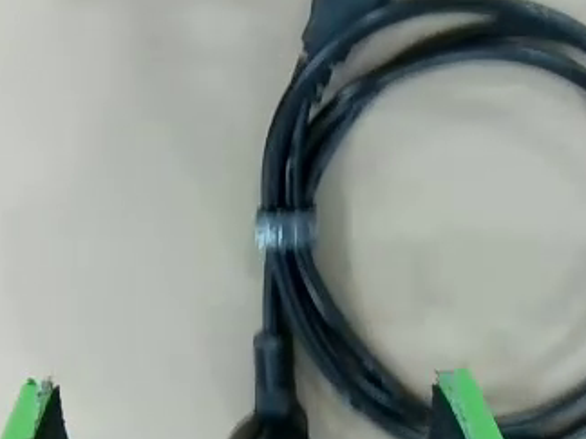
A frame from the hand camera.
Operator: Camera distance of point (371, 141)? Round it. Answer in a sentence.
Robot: The distance from the camera to point (371, 141) comes out to 22 centimeters.
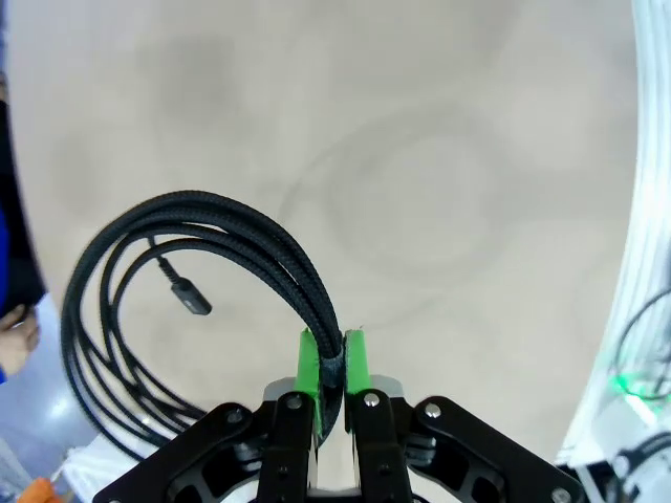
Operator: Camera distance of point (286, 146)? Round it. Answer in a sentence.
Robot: The distance from the camera to point (286, 146) comes out to 27 centimeters.
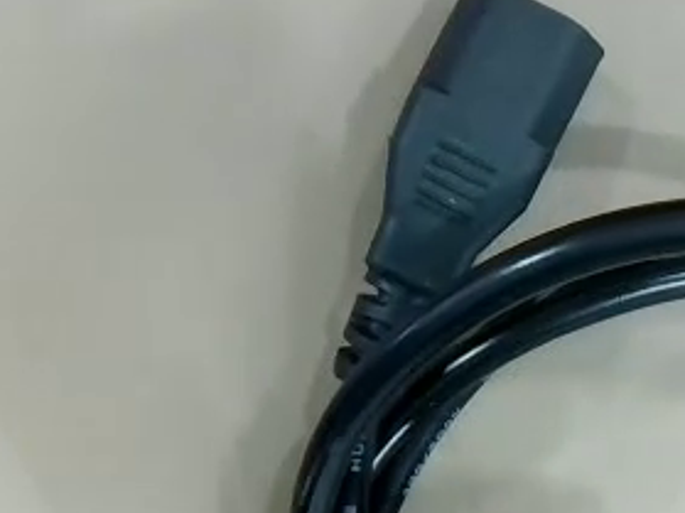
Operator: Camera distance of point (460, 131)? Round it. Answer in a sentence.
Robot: The distance from the camera to point (460, 131) comes out to 12 centimeters.
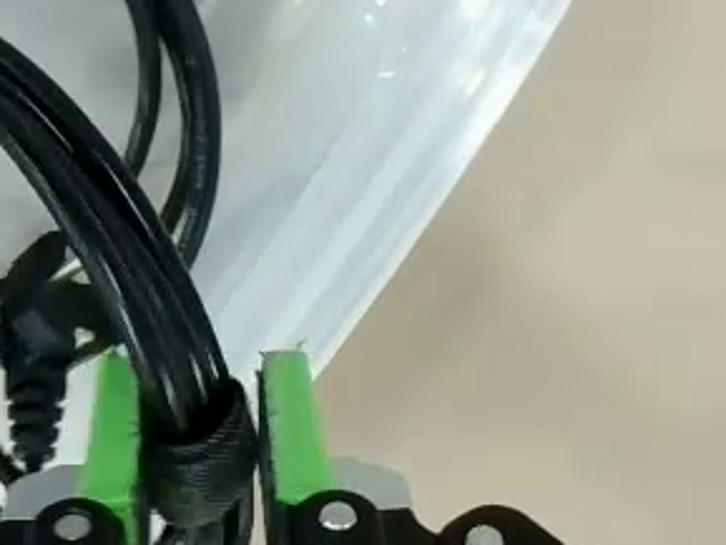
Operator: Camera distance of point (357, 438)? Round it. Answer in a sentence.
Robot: The distance from the camera to point (357, 438) comes out to 33 centimeters.
